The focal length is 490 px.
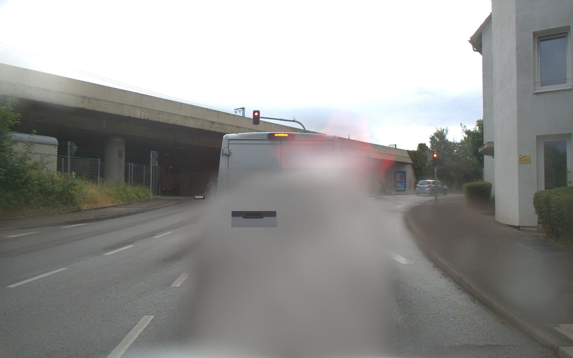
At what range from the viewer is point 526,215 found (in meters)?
13.3

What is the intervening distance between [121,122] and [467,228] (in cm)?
3001

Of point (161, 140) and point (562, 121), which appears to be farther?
point (161, 140)

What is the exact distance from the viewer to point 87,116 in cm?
3485

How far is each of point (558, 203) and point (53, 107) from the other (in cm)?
3089

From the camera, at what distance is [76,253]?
33.7 ft

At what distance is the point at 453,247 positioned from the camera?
34.0 feet

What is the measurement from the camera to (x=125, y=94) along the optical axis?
34852mm

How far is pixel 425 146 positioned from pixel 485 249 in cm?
6872

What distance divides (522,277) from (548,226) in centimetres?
516

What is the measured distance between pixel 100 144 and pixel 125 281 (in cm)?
4141

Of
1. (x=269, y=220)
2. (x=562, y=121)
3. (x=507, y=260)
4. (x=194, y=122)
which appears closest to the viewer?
(x=269, y=220)

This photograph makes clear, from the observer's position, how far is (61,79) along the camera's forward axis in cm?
3125

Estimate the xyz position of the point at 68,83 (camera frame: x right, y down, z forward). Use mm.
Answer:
(-14085, -5853, 31488)

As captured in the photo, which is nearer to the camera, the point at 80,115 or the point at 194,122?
the point at 80,115

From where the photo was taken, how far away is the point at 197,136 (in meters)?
43.4

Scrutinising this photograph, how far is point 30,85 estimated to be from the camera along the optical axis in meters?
29.6

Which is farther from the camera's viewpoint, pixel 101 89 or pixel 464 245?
pixel 101 89

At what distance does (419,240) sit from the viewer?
1207 cm

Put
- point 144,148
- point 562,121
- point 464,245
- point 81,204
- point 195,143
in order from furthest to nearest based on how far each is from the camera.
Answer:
point 144,148, point 195,143, point 81,204, point 562,121, point 464,245

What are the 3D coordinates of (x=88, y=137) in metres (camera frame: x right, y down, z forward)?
(-16.18, -3.23, 39.85)

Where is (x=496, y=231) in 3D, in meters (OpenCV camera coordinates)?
(5.40, 1.30, 12.49)

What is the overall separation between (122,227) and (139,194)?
14773mm
